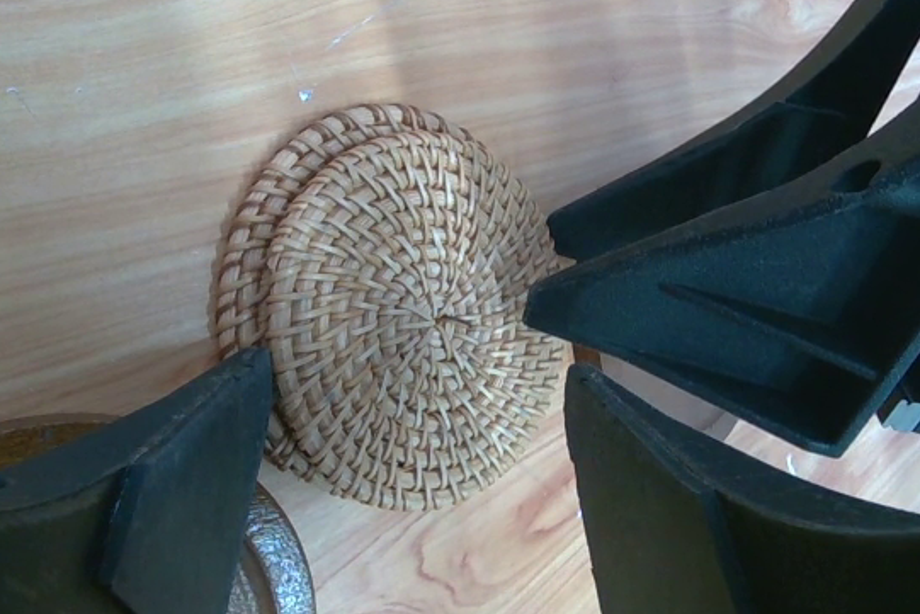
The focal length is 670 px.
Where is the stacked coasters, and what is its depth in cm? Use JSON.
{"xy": [407, 324], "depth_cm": 17.0}
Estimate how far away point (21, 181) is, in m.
0.13
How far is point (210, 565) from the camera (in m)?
0.11
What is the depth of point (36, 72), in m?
0.13
